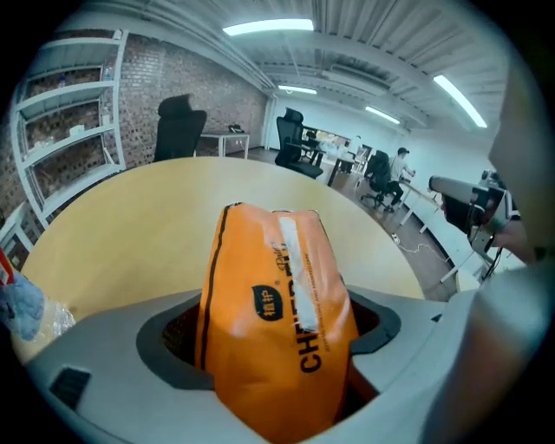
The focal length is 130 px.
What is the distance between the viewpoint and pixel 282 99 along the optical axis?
4236 mm

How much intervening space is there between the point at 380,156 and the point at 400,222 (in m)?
1.46

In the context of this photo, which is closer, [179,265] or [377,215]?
[179,265]

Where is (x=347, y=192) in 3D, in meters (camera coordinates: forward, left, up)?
(2.707, -1.567, 0.653)

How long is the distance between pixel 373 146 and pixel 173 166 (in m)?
6.43

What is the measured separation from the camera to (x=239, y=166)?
19.24 inches

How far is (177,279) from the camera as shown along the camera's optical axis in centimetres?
14.2

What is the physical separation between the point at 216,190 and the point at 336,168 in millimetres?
2418

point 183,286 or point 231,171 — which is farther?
point 231,171

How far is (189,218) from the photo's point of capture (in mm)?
239

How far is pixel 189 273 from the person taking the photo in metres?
0.15

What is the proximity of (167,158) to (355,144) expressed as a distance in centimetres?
509.3

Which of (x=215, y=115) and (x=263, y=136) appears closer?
(x=215, y=115)

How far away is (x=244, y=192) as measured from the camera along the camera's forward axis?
344mm

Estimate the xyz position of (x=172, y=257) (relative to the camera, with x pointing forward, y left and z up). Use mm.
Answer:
(164, 158, -54)

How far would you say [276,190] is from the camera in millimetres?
383

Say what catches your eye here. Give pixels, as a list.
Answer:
- orange snack bag (273, 316)

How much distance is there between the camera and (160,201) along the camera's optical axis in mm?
263
